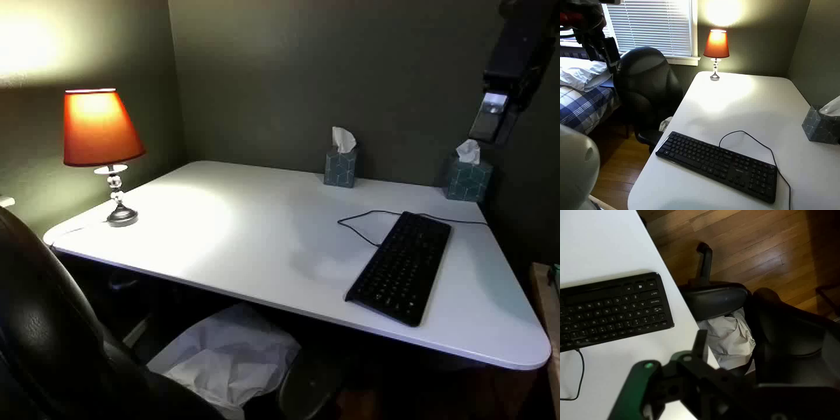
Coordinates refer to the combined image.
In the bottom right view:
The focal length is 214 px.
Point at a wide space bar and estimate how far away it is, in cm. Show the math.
Position in the image: (594, 295)
Endpoints: (565, 301), (621, 290)
Size in the image = √((621 - 565)² + (301 - 290)²) = 57 px
True size ≈ 11.2 cm
Distance from the camera = focal length × true size / size in the image = 214 × 11.2 / 57 = 42.0 cm
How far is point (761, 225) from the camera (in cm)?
117.6
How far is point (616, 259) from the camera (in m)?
0.441
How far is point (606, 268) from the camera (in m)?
0.444
